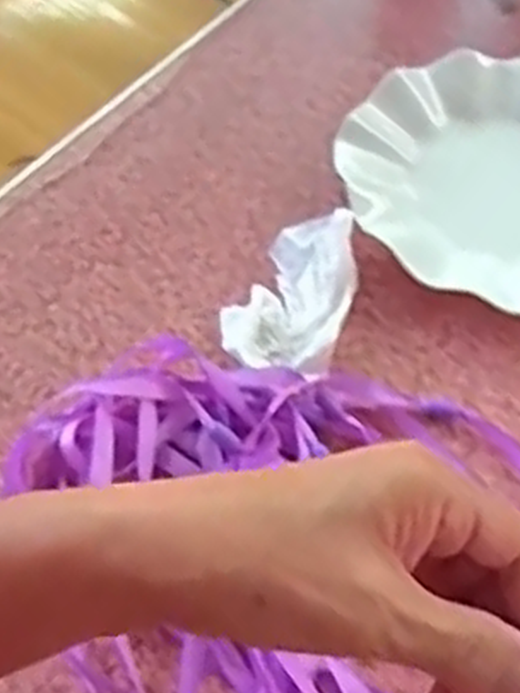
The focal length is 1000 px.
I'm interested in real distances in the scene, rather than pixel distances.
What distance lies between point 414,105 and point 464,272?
0.396 ft

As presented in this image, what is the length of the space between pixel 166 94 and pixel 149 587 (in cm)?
37.3

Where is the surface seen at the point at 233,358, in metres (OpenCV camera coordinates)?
(-0.013, 0.005, 0.508)

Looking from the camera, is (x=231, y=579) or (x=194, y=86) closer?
(x=231, y=579)

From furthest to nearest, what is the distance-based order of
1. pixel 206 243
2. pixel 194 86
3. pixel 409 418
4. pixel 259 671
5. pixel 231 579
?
1. pixel 194 86
2. pixel 206 243
3. pixel 409 418
4. pixel 259 671
5. pixel 231 579

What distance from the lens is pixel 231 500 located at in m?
0.317

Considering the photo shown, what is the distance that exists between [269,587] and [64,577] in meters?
0.064

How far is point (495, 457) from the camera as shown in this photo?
0.491m

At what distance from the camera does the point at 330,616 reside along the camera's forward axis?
30.2 cm

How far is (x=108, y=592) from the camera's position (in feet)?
1.037

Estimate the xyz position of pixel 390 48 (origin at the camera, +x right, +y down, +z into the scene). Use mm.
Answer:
(87, -196, 643)

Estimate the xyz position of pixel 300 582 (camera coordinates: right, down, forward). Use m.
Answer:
(0.011, 0.066, 0.303)

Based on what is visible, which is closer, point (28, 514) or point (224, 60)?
point (28, 514)

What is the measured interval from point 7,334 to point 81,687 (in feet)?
0.585

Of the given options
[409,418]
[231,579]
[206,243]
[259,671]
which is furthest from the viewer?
[206,243]

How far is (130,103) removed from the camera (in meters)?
0.605

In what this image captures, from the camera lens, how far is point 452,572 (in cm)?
34.4

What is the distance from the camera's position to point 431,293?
1.751 feet

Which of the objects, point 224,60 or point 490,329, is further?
point 224,60

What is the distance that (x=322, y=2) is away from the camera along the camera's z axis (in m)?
0.656

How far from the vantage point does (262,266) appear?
548 mm

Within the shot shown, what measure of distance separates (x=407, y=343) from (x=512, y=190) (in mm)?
120
